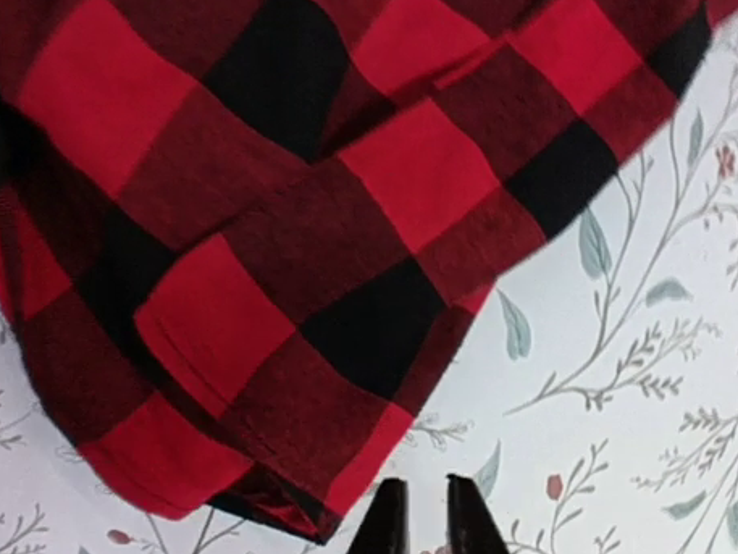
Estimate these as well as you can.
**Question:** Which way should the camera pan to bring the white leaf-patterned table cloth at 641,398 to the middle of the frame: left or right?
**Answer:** right

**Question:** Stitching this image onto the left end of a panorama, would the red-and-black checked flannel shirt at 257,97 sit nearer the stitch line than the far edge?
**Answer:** no

